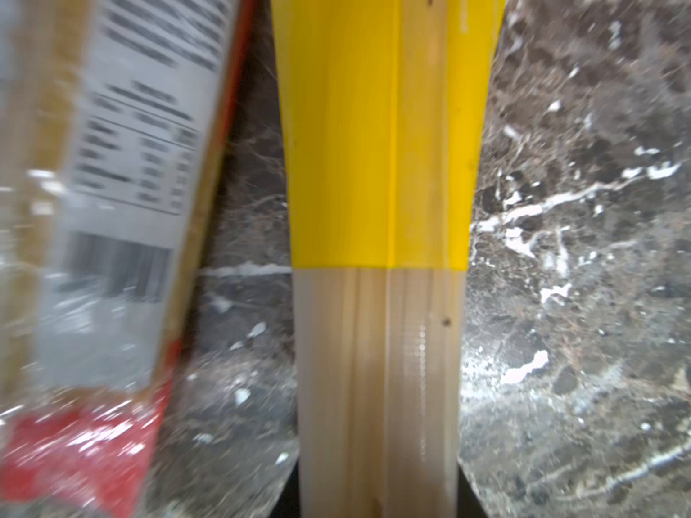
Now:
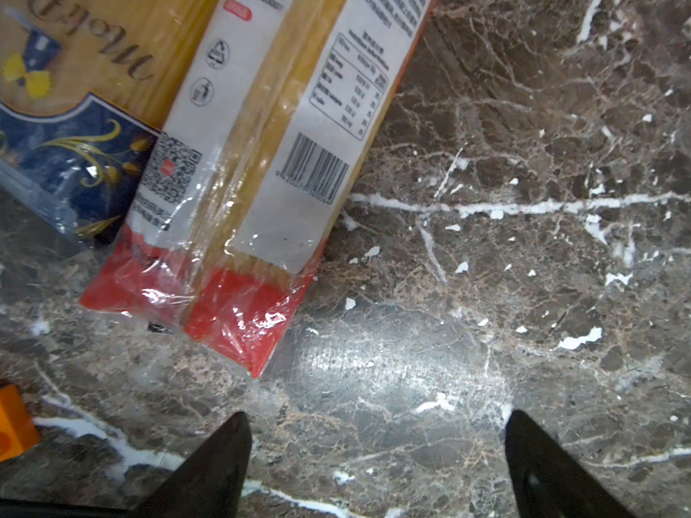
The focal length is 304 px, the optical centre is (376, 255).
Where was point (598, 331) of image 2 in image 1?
[543, 355]
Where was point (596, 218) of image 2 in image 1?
[517, 231]
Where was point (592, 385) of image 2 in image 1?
[547, 414]
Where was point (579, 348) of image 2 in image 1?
[525, 378]
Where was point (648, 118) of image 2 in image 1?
[555, 106]
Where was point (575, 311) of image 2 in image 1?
[513, 339]
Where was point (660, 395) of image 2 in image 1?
[626, 405]
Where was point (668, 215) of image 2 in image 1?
[598, 209]
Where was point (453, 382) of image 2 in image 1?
hidden
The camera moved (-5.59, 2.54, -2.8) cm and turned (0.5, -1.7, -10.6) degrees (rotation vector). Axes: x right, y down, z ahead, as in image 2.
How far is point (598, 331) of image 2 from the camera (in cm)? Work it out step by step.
Same point in image 1: (543, 355)
Lens distortion: small
Without the rotation = (543, 355) rotated by (-0.5, 1.7, 10.6) degrees = (533, 390)
Disparity in x = 533 - 598 = -65 px
Pixels from centre = 533 - 376 = 157 px
Depth = (focal length × move right - pixels from centre × move ahead) / disparity = (304 × (-5.59) - 157 × (-2.8)) / (-65) = (-1699.36 - (-439.6)) / (-65) = -1259.76 / (-65) = 19.4 cm
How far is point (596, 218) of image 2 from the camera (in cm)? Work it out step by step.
Same point in image 1: (517, 231)
Lens distortion: small
Without the rotation = (517, 231) rotated by (-0.5, 1.7, 10.6) degrees = (530, 261)
Disparity in x = 530 - 596 = -66 px
Pixels from centre = 530 - 376 = 154 px
Depth = (focal length × move right - pixels from centre × move ahead) / disparity = (304 × (-5.59) - 154 × (-2.8)) / (-66) = (-1699.36 - (-431.2)) / (-66) = -1268.16 / (-66) = 19.2 cm
